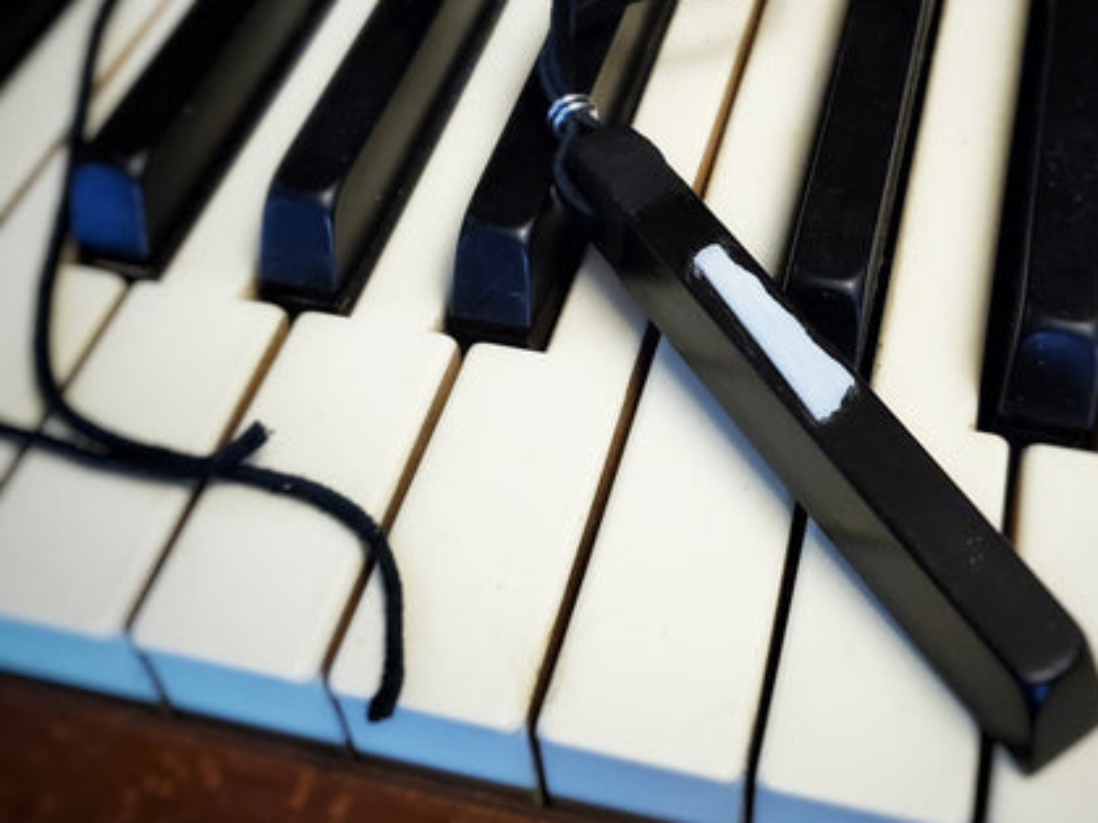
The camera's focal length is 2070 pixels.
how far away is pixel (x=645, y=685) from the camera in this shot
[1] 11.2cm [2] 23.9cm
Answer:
[2]
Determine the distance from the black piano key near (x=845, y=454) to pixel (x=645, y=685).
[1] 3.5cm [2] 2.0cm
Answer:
[1]
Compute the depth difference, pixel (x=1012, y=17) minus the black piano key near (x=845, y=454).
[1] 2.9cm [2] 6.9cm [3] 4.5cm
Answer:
[2]
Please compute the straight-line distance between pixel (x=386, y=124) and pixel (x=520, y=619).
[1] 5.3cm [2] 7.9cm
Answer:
[2]
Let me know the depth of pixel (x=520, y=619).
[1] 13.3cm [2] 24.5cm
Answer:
[2]
